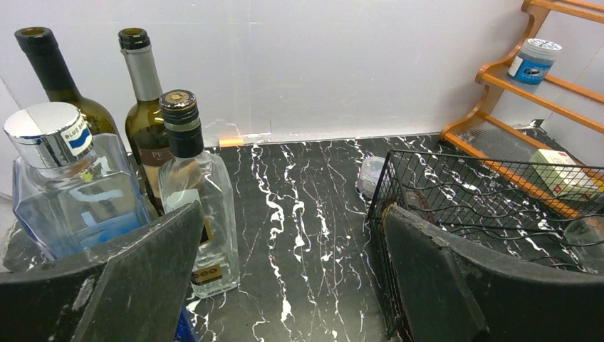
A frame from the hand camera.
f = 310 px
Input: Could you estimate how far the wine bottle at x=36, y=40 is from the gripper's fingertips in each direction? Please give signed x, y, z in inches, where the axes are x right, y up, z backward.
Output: -9.5, 5.6, -5.3
